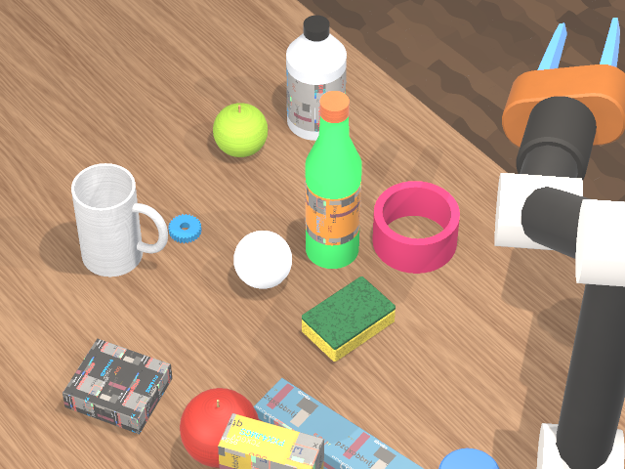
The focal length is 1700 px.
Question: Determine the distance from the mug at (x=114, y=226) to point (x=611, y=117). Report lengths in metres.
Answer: 0.55

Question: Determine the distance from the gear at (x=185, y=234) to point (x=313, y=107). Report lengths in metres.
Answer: 0.22

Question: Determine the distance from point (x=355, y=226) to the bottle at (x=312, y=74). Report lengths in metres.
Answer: 0.20

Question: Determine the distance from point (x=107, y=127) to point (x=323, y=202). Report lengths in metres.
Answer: 0.35

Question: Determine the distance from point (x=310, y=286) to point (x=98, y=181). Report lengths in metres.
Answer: 0.26

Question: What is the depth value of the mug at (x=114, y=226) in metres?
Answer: 1.82

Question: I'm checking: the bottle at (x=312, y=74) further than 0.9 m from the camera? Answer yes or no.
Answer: Yes.

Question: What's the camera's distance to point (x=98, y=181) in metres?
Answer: 1.85

